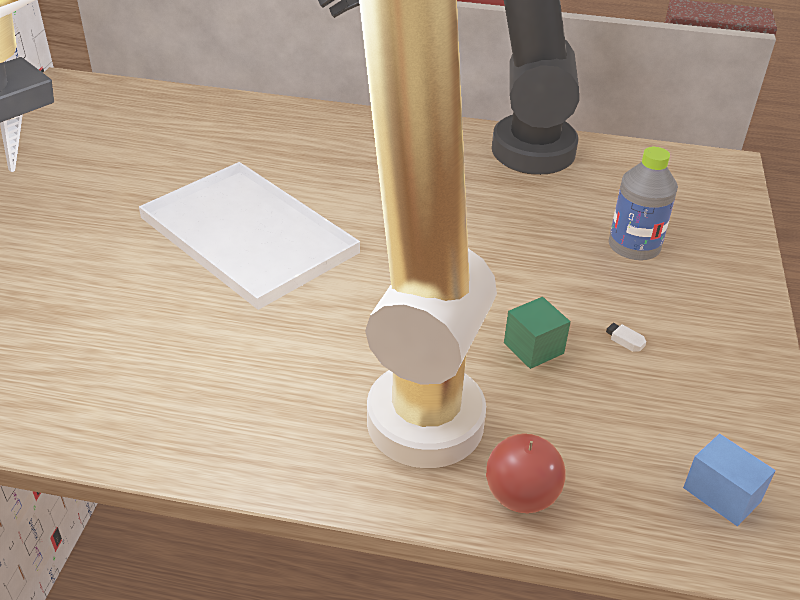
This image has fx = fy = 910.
From the look of it, the cube located at (536, 332) is 37.4 in from the camera.
The segment joining the bottle located at (644, 207) and the cube located at (536, 332) has a length of 9.4 in.
The block located at (728, 479) is at a depth of 32.0 in.
The depth of the bottle located at (644, 207) is 42.3 in.
When the point at (707, 490) and the tray located at (250, 233) are compared by distance to the camera, the closer is the point at (707, 490).
The point at (530, 467) has a depth from the camera of 31.3 in.
From the lens, the point at (278, 108) is about 54.6 in away.
The point at (177, 12) lies at roughly 60.6 in from the camera.
